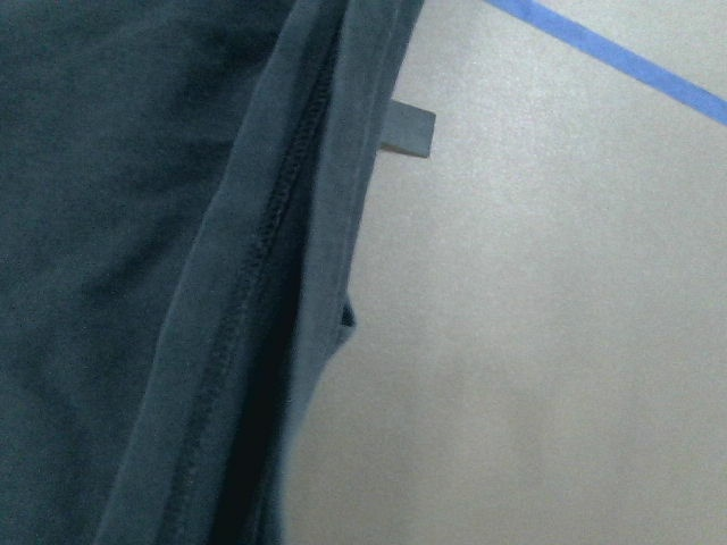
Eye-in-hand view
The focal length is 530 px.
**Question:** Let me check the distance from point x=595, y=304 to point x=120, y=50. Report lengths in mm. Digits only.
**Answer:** 175

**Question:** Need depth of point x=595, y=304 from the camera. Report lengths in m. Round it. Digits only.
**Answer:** 0.19

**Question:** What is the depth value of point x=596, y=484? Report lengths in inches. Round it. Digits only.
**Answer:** 7

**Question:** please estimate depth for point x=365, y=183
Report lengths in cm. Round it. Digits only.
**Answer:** 17

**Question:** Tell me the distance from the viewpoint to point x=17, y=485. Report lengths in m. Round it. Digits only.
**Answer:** 0.14

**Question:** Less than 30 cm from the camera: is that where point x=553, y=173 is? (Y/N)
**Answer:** Y

